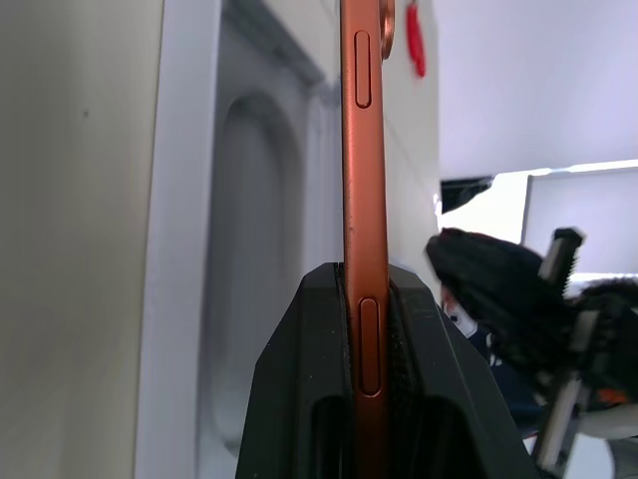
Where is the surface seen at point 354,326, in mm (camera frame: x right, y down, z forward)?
(6, 16, 71)

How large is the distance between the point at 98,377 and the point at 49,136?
0.065 metres

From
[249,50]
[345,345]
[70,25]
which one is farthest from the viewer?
[249,50]

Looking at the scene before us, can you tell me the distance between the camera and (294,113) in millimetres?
217

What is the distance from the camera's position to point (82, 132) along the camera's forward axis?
105 millimetres

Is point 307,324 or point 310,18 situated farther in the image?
point 310,18

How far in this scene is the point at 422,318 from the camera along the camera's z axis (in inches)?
2.62

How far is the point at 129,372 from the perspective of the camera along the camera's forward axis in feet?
0.378

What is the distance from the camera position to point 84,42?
107 millimetres

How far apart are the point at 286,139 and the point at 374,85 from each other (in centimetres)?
13.4

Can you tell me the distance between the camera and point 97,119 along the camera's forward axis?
11.0 centimetres

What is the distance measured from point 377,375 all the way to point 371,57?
6.2 centimetres

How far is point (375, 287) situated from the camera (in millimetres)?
73

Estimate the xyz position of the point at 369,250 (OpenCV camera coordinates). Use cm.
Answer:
(0.9, 0.2, 7.5)

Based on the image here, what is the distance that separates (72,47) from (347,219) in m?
0.090

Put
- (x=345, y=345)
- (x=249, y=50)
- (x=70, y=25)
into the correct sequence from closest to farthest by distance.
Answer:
(x=345, y=345) → (x=70, y=25) → (x=249, y=50)

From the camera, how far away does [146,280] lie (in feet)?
0.409

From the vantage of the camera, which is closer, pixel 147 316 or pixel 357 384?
pixel 357 384

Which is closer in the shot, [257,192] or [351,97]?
[351,97]

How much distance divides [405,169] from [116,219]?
38.3 centimetres

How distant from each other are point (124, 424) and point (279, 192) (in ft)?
0.400

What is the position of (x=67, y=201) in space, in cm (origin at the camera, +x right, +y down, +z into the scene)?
(-6.5, -1.0, 10.1)

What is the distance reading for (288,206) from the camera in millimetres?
206
